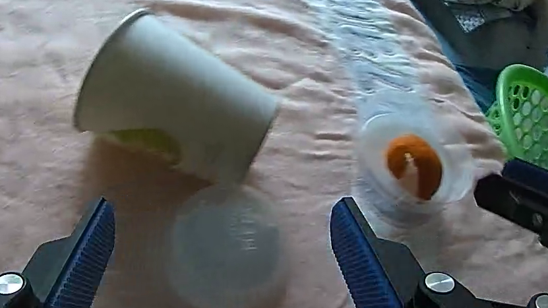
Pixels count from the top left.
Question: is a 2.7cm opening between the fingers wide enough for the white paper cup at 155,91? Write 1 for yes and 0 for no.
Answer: 0

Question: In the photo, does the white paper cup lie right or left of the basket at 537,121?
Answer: Left.

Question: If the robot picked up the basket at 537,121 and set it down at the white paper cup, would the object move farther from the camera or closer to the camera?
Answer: Closer.

